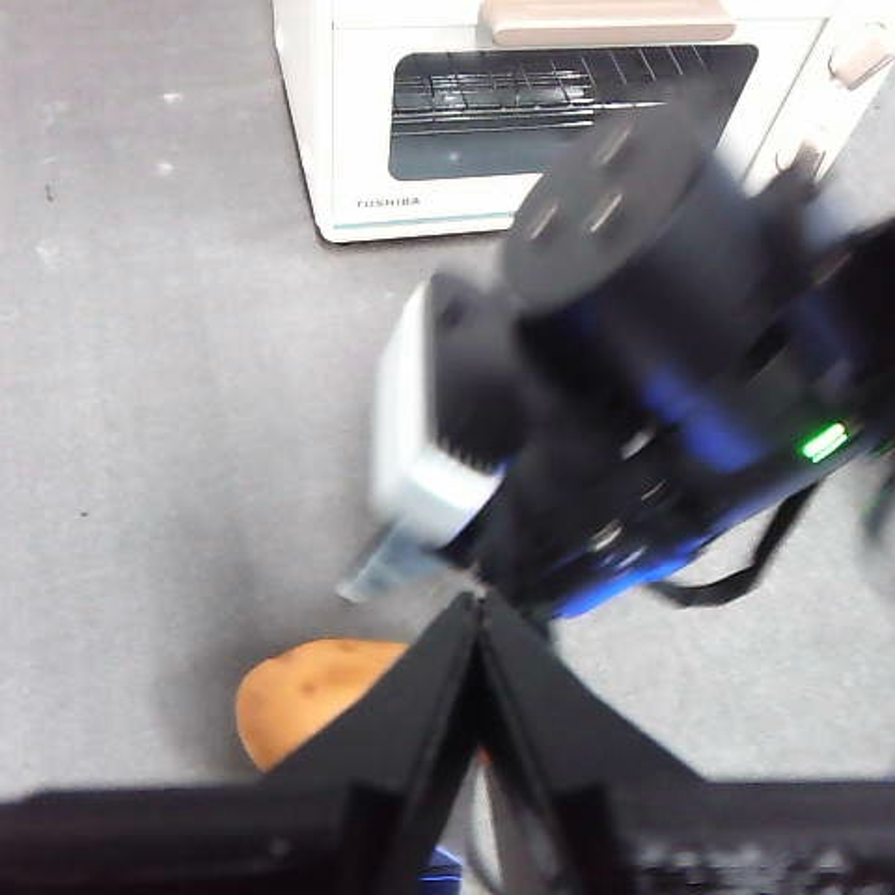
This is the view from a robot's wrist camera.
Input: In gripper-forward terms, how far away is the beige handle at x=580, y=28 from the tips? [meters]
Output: Around 0.363 m to go.
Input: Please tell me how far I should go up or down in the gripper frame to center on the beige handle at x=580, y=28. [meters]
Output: It's 0.118 m up in the gripper's frame.
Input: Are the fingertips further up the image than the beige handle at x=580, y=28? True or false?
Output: False.
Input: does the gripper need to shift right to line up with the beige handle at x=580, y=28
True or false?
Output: true
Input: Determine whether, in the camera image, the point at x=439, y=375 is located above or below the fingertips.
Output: In the camera image, the point at x=439, y=375 is above the fingertips.
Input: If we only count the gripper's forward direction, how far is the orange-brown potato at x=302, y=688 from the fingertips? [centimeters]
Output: About 19.0 cm, forward only.
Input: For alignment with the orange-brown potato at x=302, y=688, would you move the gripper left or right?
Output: That's left.
